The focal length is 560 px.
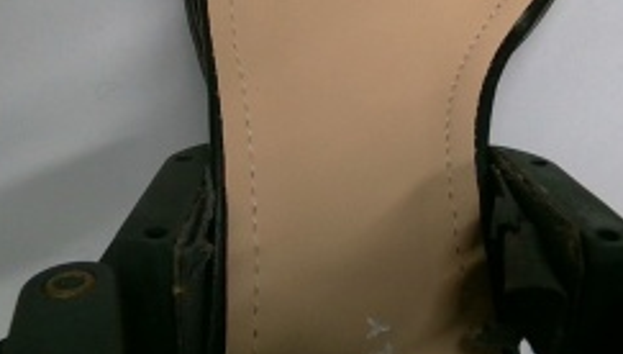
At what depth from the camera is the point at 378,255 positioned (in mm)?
83

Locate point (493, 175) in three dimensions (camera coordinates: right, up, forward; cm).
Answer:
(3.0, 0.0, 9.1)

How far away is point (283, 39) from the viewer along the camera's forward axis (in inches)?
3.57

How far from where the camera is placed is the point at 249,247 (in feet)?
0.269

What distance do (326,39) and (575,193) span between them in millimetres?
45

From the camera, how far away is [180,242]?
7.1cm

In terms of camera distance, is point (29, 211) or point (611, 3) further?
point (611, 3)

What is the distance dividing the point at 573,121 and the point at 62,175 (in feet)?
0.390

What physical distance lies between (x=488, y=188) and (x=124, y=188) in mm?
72

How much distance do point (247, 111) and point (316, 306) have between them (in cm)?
3.2

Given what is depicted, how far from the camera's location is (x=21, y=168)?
111 mm

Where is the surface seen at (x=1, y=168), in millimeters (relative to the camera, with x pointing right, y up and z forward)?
(-62, 2, 110)

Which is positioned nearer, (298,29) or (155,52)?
(298,29)

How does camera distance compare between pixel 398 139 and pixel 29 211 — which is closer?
pixel 398 139

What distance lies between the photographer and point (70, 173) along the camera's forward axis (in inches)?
4.45

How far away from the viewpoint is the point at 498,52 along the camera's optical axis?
96 millimetres

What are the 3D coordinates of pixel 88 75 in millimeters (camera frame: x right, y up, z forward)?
(-46, 21, 113)

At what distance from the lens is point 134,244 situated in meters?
0.069

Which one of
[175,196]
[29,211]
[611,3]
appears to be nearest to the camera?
[175,196]

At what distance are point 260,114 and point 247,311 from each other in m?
0.030

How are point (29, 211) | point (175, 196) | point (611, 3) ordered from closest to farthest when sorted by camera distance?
point (175, 196), point (29, 211), point (611, 3)

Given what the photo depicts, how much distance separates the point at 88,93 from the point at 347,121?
0.057 metres

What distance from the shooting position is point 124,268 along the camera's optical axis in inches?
2.72
